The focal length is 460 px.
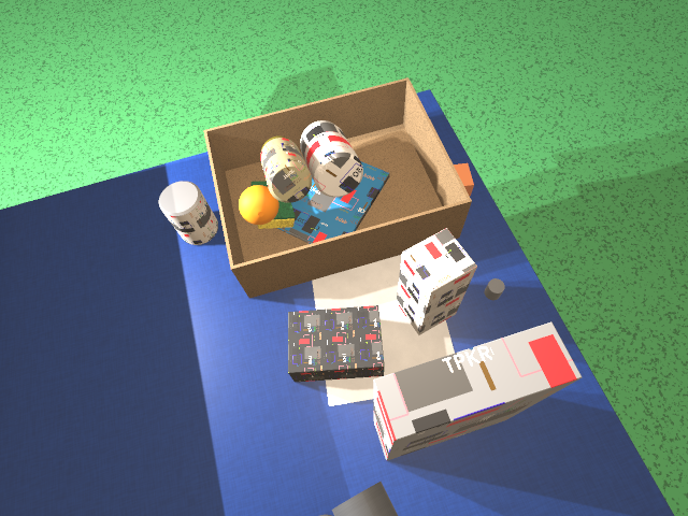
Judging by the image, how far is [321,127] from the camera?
851mm

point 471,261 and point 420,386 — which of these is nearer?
point 420,386

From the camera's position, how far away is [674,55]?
77.52 inches

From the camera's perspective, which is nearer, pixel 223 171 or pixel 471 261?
pixel 471 261

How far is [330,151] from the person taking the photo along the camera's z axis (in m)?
0.78

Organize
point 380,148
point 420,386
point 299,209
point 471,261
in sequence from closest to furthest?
point 420,386 → point 471,261 → point 299,209 → point 380,148

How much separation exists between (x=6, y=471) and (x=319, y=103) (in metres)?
0.80

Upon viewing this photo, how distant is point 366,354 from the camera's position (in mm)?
696

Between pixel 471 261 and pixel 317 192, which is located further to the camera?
pixel 317 192

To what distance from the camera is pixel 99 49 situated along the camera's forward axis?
2.20m

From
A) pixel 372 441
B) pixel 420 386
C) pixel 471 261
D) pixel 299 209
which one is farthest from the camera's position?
pixel 299 209

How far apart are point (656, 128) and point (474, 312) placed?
154.1 cm

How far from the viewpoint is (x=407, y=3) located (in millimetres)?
2228

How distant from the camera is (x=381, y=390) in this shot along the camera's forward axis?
1.473ft

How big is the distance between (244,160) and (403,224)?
0.39 m

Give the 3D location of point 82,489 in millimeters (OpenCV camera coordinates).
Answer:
(-395, 349, 693)

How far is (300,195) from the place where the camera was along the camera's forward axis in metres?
0.77

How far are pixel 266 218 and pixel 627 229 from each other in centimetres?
139.2

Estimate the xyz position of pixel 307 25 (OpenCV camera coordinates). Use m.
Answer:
(-0.172, -1.113, 2.198)

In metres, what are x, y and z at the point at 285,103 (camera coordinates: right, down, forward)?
(-0.251, -0.662, 1.971)

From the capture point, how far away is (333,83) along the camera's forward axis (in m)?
2.01

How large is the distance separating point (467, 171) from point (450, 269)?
0.33 metres

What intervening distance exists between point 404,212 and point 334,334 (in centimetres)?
29.7
